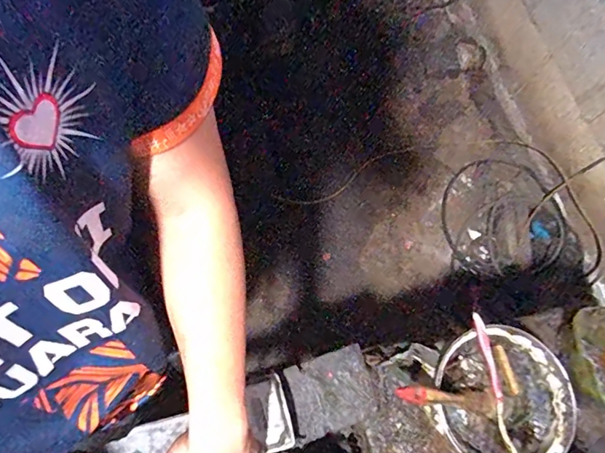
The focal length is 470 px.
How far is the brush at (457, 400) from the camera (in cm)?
55.1
